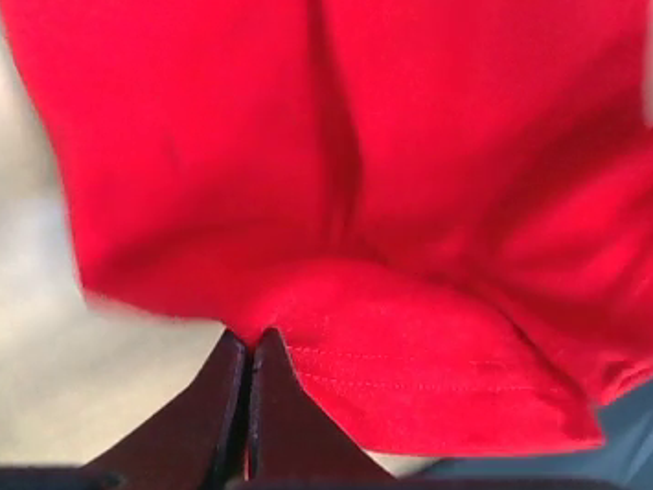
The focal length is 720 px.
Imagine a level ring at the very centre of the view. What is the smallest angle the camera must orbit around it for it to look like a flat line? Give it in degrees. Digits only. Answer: 56
